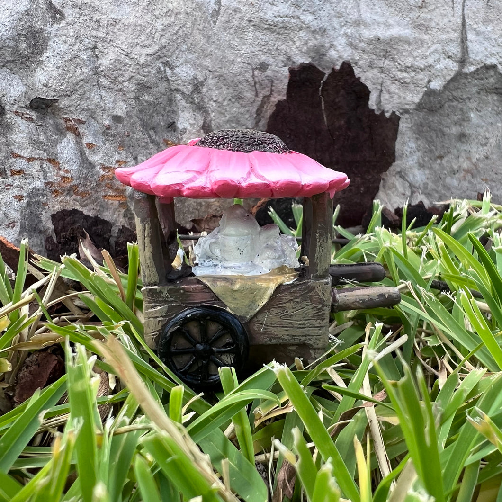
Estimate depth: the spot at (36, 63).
21.1 cm
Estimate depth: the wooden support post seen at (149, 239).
15.2 cm
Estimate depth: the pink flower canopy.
14.3 cm
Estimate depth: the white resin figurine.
15.8 cm
